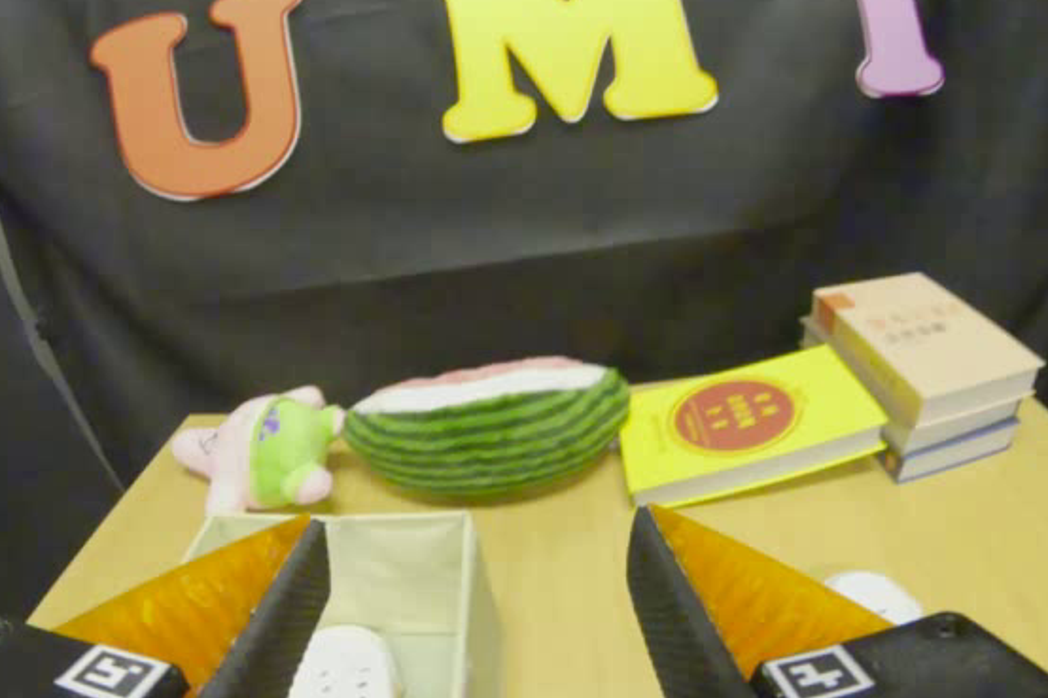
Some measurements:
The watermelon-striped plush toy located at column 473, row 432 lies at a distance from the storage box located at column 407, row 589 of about 19.0 centimeters.
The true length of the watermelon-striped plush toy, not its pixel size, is 27.6 centimeters.
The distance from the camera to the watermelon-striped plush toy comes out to 54.3 centimeters.
